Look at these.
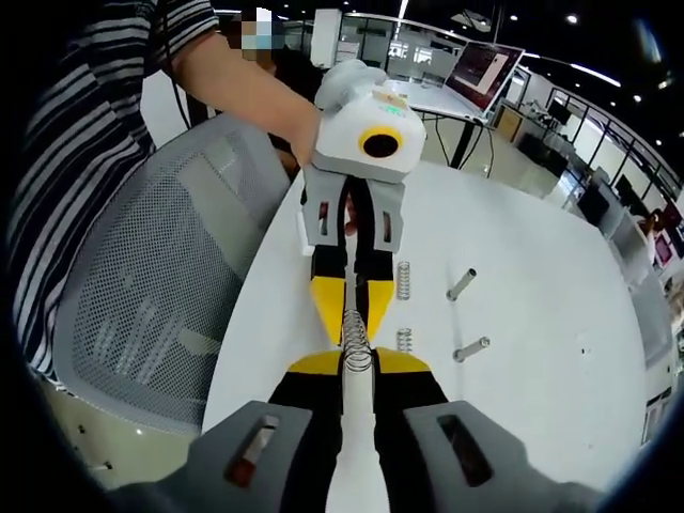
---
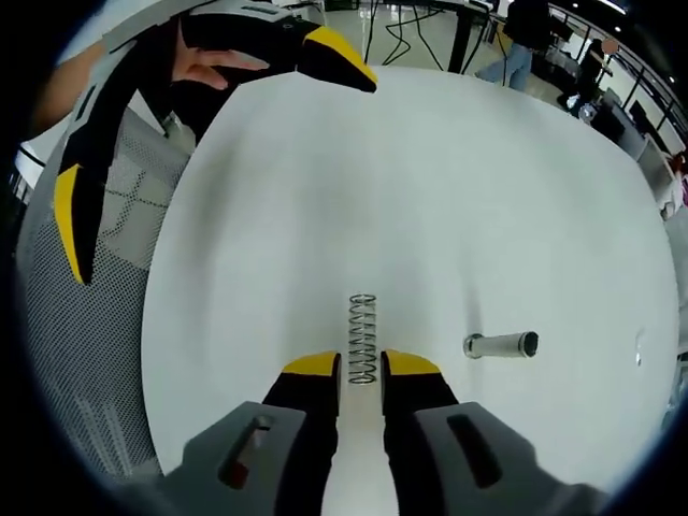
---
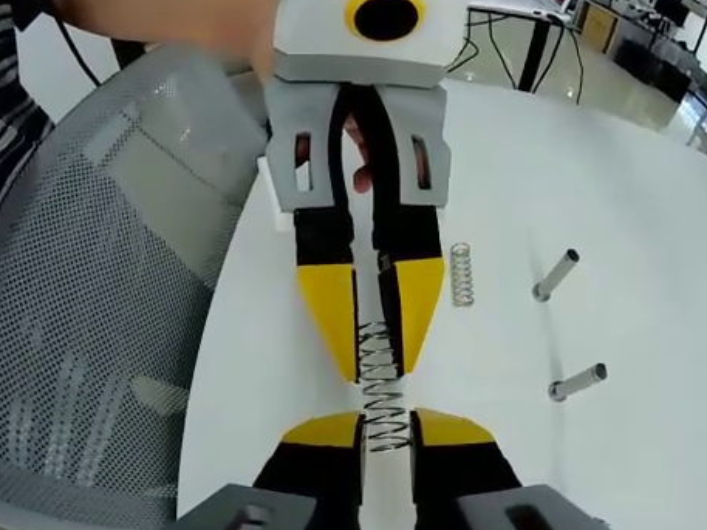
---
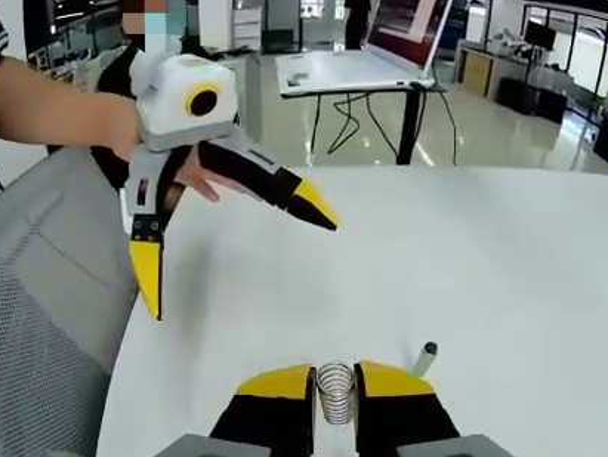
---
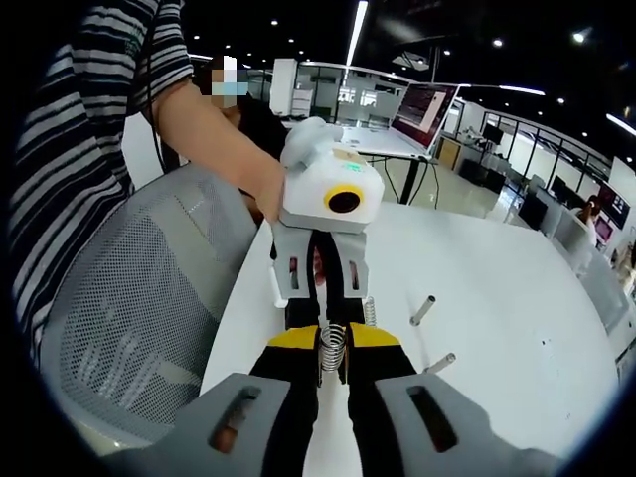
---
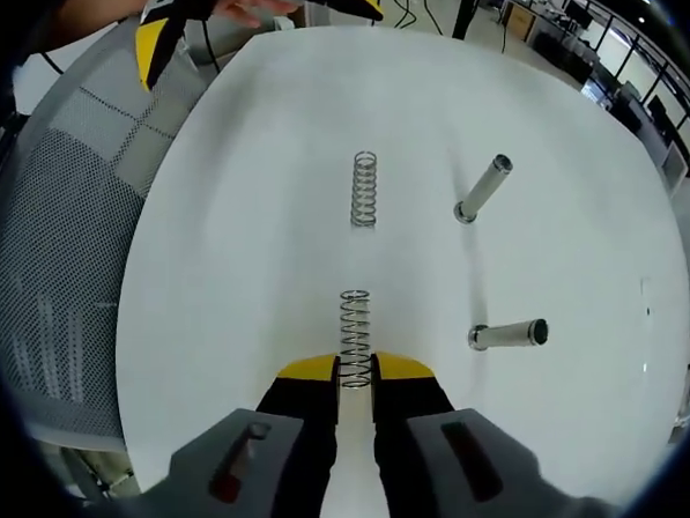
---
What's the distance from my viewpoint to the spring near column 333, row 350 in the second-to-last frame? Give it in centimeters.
11.4 cm

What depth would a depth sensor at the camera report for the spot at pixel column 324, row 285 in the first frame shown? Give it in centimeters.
15.4 cm

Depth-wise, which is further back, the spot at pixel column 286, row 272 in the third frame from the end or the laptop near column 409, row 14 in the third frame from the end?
the laptop near column 409, row 14 in the third frame from the end

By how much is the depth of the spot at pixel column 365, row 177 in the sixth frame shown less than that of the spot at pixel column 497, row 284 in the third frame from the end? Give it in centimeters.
14.6 cm

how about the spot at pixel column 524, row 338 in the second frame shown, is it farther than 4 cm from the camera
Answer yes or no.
yes

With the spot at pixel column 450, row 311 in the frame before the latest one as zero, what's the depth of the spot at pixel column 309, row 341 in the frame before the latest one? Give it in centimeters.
-19.7 cm

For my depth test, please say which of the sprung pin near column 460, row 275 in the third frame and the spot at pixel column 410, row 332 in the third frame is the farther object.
the sprung pin near column 460, row 275 in the third frame

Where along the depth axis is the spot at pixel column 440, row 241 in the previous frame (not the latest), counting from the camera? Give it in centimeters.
45.2 cm

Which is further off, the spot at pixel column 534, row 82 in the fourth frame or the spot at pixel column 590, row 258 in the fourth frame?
the spot at pixel column 534, row 82 in the fourth frame

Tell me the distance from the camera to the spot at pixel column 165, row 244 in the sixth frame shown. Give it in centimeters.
15.1 cm

